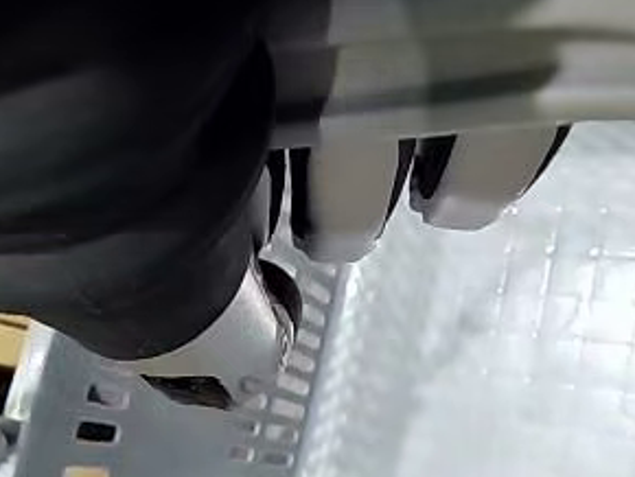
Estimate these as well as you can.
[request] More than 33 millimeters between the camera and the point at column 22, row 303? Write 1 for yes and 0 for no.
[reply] 1
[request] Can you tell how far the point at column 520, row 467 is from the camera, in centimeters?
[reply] Around 30.7 centimeters.
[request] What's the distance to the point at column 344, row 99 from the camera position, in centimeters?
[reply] Around 7.6 centimeters.
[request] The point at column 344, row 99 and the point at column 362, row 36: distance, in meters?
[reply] Around 0.007 meters.
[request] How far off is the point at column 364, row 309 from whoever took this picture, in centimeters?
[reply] Around 35.2 centimeters.
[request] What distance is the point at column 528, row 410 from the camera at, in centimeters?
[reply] Around 31.3 centimeters.
